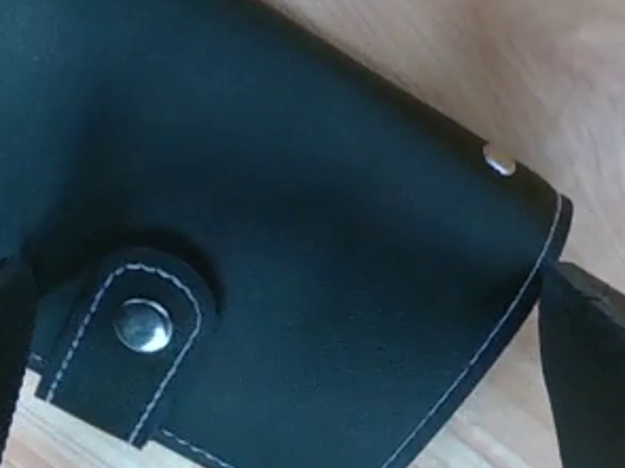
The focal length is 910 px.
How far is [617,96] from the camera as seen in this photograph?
161 mm

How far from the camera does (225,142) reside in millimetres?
148

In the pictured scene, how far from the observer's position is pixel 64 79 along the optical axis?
0.473 ft

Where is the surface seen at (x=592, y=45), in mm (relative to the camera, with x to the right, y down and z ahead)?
(49, -33, 158)

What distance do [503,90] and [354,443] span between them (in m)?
0.07

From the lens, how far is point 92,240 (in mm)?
153

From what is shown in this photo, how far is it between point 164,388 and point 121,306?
0.057 feet

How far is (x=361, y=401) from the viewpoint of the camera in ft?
0.53

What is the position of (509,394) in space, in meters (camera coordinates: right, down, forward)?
(0.039, 0.031, 0.181)

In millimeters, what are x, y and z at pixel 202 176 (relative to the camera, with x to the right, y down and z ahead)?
(-18, -10, 149)

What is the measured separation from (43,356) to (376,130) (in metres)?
0.07

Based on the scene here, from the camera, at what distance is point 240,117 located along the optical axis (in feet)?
0.48

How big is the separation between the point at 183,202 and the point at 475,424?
0.251 feet

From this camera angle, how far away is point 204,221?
5.95 inches

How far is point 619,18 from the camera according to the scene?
0.16 meters

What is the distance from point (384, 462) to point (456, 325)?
30 mm

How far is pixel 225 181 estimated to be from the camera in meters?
0.15

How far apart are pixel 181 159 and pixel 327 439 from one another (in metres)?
0.06
